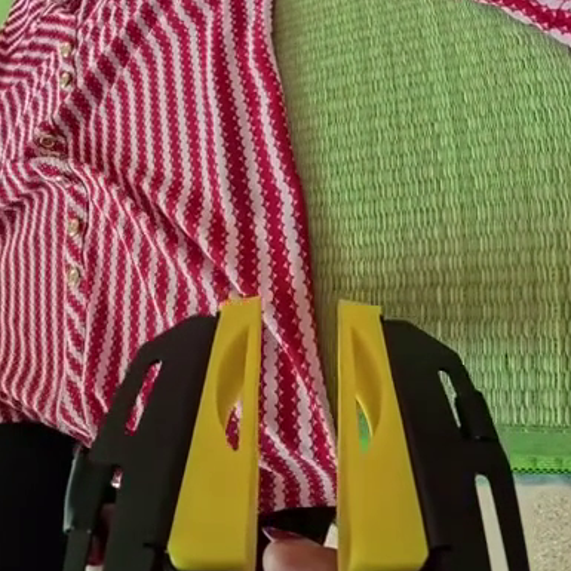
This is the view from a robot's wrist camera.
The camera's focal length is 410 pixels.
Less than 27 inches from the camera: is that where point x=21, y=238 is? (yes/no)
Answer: Yes
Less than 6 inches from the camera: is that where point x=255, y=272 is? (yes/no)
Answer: No
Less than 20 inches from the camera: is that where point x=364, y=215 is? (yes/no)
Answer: Yes
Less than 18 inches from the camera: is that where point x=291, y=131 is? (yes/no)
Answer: Yes
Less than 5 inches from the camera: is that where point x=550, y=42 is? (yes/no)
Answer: No
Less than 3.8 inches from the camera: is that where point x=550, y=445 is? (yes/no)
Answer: No
